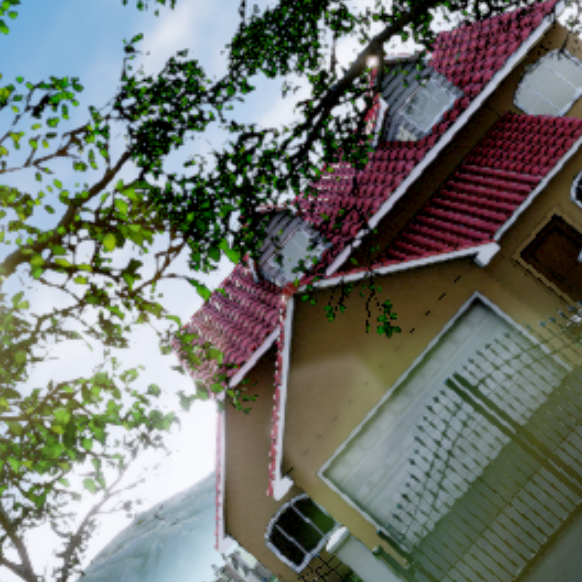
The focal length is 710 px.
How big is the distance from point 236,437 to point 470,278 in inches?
350

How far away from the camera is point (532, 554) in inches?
407

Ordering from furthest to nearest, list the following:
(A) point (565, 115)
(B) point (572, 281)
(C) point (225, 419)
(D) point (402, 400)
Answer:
(A) point (565, 115), (C) point (225, 419), (B) point (572, 281), (D) point (402, 400)

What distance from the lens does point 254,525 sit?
20.2m

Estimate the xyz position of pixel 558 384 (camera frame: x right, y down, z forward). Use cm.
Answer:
(553, 205, 1494)

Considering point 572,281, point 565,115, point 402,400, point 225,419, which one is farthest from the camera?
point 565,115

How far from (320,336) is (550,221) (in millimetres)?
8117

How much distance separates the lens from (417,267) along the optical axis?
15450 millimetres

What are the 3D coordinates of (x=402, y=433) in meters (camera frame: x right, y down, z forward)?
(2.34, 3.10, 14.89)

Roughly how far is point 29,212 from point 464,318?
9576 millimetres

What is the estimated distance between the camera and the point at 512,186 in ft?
65.5

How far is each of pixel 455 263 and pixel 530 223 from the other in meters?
5.16

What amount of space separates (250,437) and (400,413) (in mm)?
6966

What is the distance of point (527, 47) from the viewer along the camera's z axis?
22.1 m

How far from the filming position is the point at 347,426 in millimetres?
14831

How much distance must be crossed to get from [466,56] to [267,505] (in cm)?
1570

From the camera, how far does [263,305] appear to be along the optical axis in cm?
2232

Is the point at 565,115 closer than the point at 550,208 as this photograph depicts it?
No

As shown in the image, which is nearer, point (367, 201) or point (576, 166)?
point (576, 166)

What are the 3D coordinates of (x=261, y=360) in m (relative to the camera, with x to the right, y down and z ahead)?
(-0.94, 2.20, 21.14)

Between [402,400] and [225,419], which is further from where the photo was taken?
[225,419]

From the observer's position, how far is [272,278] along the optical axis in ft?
72.0

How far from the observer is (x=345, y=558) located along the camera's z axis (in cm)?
1013
